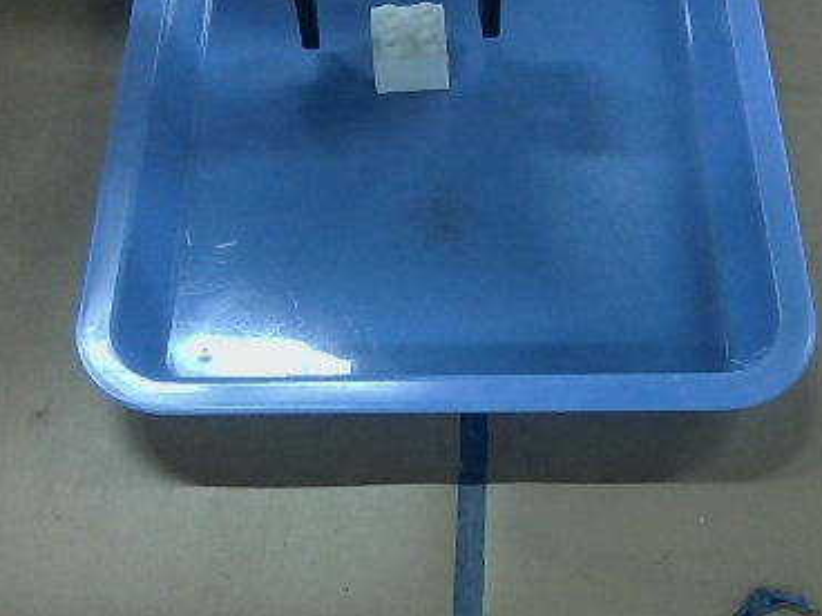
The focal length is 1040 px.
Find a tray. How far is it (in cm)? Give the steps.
Pixel: (561, 233)
Opposite edges: (115, 126), (778, 120)
Apparent size = sqrt((778 - 115)^2 + (126 - 120)^2) = 663 px
Physical size ≈ 26.4 cm
Depth = focal length * physical size / apparent size = 1040 * 26.4 / 663 = 41.4 cm
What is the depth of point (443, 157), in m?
0.443
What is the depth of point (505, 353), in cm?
39.9
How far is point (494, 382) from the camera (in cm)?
36.2
